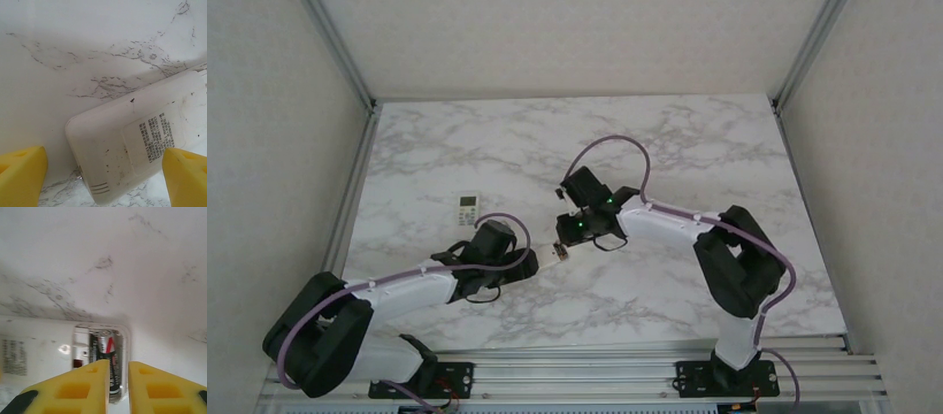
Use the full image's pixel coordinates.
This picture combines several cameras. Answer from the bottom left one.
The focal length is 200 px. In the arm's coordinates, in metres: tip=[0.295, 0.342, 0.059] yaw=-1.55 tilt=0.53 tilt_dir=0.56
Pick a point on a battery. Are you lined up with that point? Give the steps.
Battery: at (106, 347)
Spot straight below the gripper: (139, 346)
Gap right in the image ~ -0.020 m
Gap up in the image ~ 0.000 m
Image right, in the arm's axes = (cos(yaw), sin(yaw)) = (cos(-1.55), sin(-1.55)) = (0.021, -1.000)
Image up, in the arm's axes = (-sin(yaw), cos(yaw)) = (1.000, 0.021)
Move = gap right * image right + gap up * image up = -0.020 * (0.021, -1.000) + 0.000 * (1.000, 0.021) = (0.000, 0.020) m
Goal = tip + move = (0.295, 0.342) + (0.000, 0.020) = (0.295, 0.362) m
Length of the move = sqrt(0.000**2 + 0.020**2) = 0.02000 m
Lined up (within 0.02 m)? 0.02000 >= 0.02, so no
